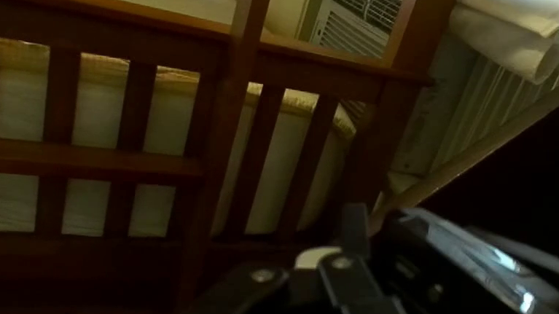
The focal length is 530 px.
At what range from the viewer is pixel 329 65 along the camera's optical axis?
83.2 cm

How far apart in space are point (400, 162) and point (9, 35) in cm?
67.4

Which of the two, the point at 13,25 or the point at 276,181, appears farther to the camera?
the point at 276,181

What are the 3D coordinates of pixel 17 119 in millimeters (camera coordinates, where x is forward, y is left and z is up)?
(760, 358, 51)

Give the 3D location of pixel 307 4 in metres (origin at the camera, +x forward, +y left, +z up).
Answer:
(1.372, -0.074, 0.390)

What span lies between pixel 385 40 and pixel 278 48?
328 millimetres

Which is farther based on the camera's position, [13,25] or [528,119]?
[13,25]

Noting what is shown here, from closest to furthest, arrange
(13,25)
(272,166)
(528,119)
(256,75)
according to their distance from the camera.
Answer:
(528,119)
(13,25)
(256,75)
(272,166)

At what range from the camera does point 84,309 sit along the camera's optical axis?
87.2 centimetres

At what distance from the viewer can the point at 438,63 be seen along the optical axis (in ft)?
3.031

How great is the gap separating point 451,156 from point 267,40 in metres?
0.426

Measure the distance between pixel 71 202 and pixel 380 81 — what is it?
0.523m

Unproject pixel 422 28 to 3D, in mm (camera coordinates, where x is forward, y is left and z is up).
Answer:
(858, -232, 208)

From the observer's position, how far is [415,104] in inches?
36.18

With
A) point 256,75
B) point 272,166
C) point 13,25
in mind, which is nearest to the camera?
point 13,25

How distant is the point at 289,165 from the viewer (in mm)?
926

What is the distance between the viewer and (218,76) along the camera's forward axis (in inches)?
30.61

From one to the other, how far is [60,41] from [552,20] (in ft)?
2.093

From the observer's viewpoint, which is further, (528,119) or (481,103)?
(481,103)

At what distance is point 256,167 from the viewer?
0.894 metres

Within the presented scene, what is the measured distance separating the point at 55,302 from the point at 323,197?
48.4cm

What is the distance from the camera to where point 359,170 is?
37.57 inches

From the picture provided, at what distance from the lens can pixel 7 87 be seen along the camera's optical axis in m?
0.739
